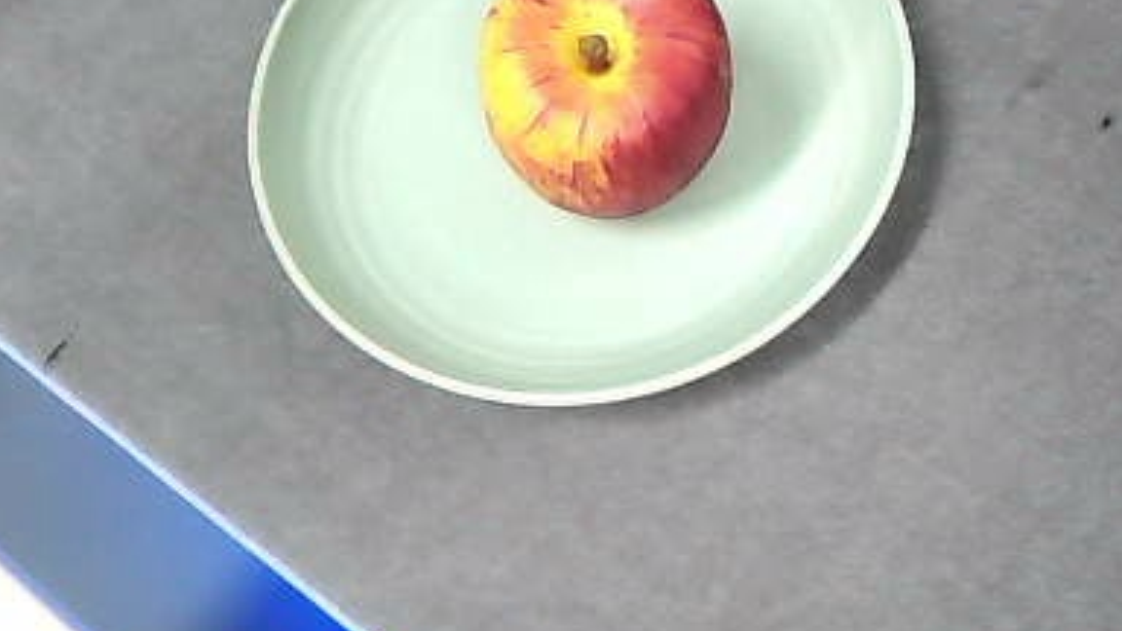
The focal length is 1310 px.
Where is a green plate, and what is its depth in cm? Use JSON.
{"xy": [501, 296], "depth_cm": 40.4}
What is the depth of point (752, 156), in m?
0.408
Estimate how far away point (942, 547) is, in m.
0.363
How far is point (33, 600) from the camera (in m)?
0.388
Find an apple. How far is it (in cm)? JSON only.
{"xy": [603, 54], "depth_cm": 35.4}
